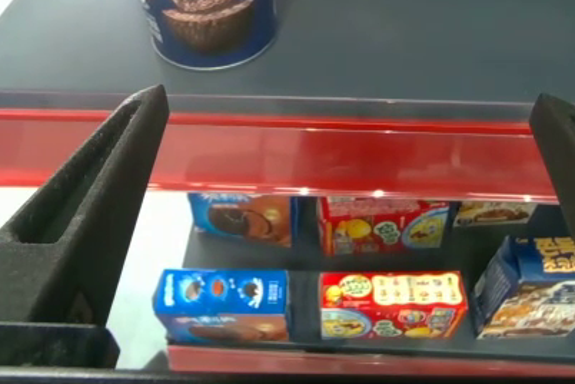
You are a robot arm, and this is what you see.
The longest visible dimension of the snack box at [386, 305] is 5.7 inches.
